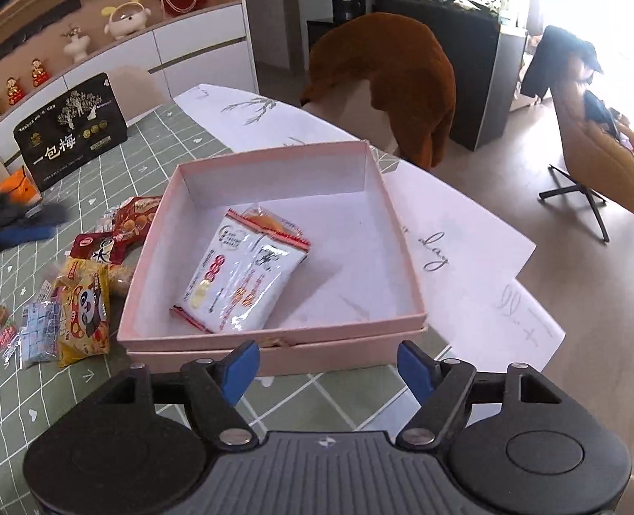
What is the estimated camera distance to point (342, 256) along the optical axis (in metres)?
0.280

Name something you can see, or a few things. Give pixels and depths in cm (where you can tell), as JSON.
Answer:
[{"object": "yellow chair", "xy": [601, 150]}, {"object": "white printed cloth", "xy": [468, 249], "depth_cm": 27.1}, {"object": "orange-filled packet", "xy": [267, 220], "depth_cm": 26.4}, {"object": "pink box", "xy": [406, 258], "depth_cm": 20.1}, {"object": "white packet", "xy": [240, 278], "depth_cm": 23.1}]

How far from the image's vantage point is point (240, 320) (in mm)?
218

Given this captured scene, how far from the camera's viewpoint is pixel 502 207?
4.734 feet

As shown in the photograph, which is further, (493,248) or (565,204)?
(565,204)

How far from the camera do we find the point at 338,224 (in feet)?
1.005

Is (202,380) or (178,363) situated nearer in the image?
(202,380)

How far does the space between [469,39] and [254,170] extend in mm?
1783

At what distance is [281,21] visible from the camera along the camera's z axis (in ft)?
8.047

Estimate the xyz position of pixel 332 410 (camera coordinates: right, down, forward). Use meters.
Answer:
(0.011, 0.106, 0.197)

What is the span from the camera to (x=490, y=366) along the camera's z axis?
0.671ft

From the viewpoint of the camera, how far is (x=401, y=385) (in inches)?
8.03

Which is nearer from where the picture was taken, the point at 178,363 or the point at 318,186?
the point at 178,363

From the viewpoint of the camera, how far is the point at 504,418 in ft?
0.176

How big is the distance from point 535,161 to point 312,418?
91.06 inches

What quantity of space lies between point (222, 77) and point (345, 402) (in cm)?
147.7

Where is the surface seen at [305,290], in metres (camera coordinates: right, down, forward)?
(-0.010, 0.028, 0.261)

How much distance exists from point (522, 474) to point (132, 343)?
0.203 meters
